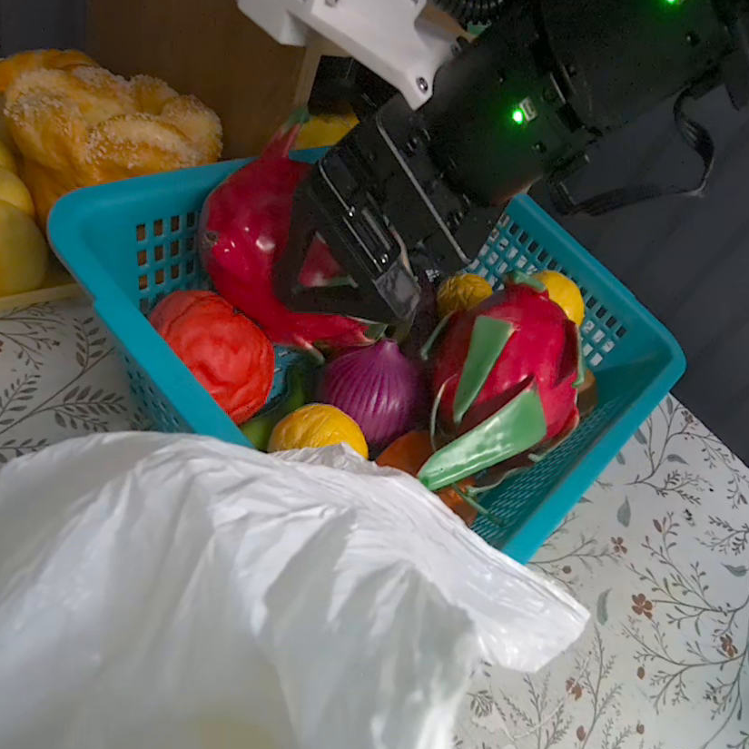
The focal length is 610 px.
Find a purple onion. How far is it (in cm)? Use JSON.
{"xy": [371, 380], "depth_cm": 37.0}
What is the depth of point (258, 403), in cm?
34.1
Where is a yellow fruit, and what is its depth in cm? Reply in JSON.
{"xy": [317, 426], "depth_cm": 33.7}
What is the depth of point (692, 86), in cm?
21.4
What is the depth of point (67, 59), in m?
0.444
